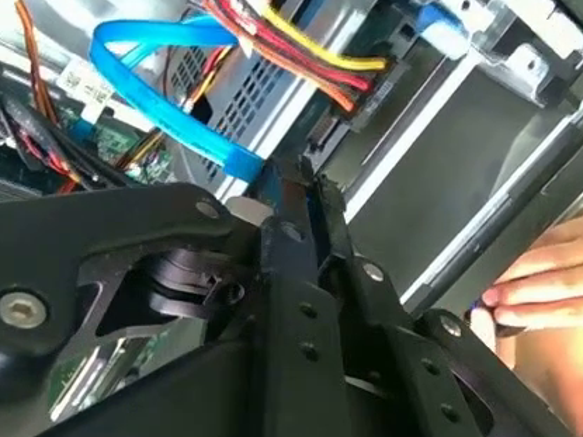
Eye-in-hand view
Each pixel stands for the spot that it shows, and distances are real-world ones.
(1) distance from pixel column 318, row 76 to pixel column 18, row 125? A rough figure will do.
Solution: 139 millimetres
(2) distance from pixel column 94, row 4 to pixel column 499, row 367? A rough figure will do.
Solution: 256 millimetres
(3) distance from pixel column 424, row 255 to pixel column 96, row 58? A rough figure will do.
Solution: 138 millimetres
